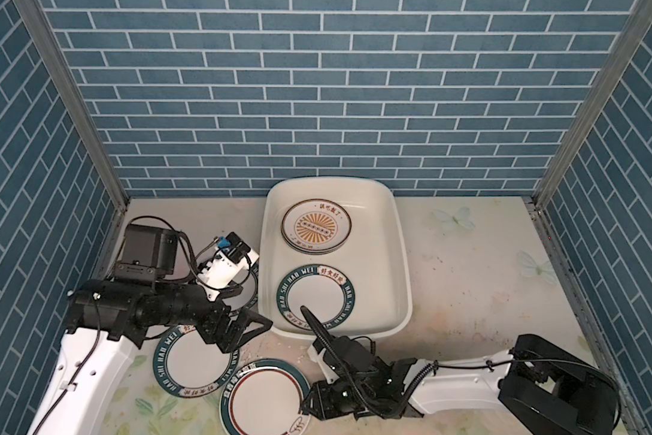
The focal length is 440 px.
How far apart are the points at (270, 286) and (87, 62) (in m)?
0.632
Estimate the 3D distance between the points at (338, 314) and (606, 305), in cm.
61.5
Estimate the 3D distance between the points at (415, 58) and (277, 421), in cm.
80.6
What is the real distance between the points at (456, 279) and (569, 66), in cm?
53.6
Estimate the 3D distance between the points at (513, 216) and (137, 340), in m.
1.058
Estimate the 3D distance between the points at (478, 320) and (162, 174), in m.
0.893
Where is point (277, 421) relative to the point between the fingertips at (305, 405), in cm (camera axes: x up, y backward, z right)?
-2.4, 1.9, -5.4
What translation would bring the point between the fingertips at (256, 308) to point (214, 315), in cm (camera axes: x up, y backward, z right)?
0.6, 9.5, -4.4
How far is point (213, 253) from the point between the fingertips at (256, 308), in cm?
14.3
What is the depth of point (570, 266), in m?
1.151
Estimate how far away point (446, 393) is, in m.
0.583
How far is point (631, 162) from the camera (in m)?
0.923
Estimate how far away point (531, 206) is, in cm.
126.5
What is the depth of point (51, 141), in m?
0.947
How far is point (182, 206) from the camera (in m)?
1.233
